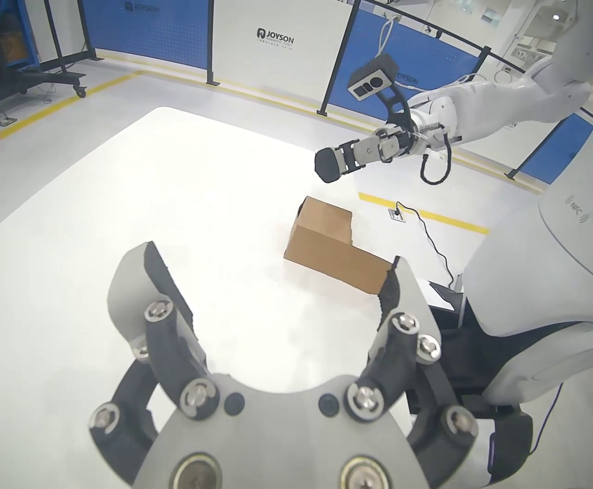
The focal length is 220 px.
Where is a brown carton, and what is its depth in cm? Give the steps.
Pixel: (320, 243)
Edge pixels: (329, 275), (351, 223)
Size in the image = √((351 − 329)² + (275 − 223)²) = 56 px
Real size ≈ 9.2 cm
Distance = focal length × real size ÷ size in the image = 220 × 9.2 ÷ 56 = 36.1 cm
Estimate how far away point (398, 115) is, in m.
0.356
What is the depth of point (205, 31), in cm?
229.6
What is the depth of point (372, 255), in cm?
32.8
